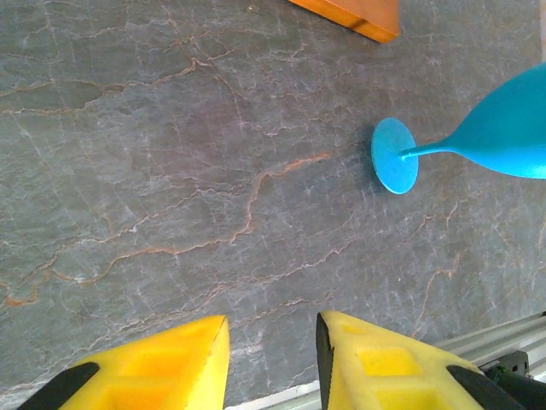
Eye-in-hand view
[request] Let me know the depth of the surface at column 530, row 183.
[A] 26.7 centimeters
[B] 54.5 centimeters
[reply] B
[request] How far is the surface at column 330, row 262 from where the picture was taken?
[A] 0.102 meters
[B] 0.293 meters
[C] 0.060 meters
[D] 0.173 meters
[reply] B
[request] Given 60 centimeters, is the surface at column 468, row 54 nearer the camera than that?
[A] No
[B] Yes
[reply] B
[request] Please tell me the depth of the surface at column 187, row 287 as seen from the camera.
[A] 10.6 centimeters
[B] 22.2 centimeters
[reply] B
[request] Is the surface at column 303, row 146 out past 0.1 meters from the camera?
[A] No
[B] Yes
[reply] B
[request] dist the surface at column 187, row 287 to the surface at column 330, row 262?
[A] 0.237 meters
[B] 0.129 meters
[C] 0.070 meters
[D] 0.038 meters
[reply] B
